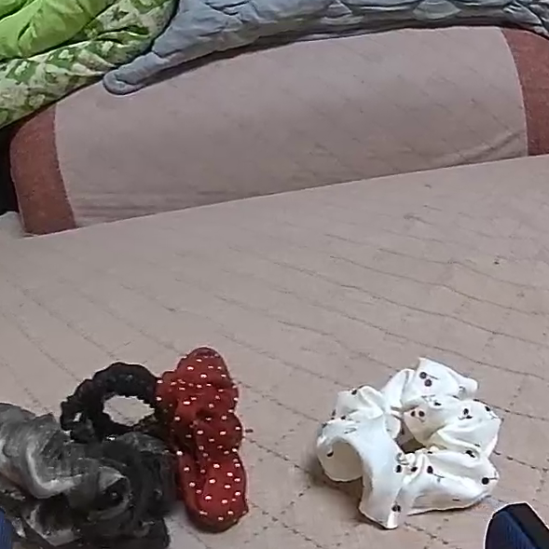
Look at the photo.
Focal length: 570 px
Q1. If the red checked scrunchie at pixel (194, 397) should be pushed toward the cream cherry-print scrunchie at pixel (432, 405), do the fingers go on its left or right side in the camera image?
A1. left

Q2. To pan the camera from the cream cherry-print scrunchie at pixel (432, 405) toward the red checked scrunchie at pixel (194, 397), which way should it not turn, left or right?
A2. right

